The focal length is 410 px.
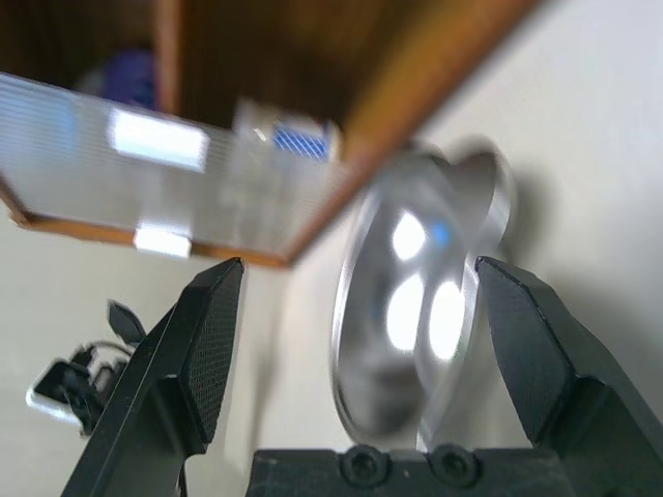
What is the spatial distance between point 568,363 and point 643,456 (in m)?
0.016

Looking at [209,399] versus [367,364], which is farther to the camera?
[367,364]

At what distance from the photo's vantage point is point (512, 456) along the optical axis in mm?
64

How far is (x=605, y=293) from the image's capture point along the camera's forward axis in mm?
129

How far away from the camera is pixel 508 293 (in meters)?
0.094

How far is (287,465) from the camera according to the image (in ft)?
0.210

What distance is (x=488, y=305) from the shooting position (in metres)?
0.107

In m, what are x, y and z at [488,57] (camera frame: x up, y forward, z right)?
(0.102, 0.219, 0.088)

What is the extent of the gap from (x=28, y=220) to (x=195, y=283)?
49.2cm

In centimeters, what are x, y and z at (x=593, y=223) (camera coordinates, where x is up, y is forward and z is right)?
(0.8, 13.7, 9.0)

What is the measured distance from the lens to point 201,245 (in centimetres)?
51.2

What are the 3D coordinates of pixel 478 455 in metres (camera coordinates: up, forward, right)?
(-0.033, 0.065, 0.024)

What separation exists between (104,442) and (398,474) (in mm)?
45

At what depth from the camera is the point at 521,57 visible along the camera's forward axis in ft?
0.639

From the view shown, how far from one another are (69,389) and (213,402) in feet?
1.440

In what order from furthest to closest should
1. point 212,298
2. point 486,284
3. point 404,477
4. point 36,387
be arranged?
point 36,387 > point 486,284 > point 212,298 > point 404,477

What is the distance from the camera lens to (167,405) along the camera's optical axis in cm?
7.0

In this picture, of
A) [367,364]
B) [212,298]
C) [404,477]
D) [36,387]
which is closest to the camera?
[404,477]

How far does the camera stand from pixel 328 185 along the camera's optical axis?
37.7cm

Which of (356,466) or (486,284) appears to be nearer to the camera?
(356,466)

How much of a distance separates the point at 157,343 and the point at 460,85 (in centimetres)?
22.7

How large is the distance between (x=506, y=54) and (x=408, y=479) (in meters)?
0.211

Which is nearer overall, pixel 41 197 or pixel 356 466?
pixel 356 466
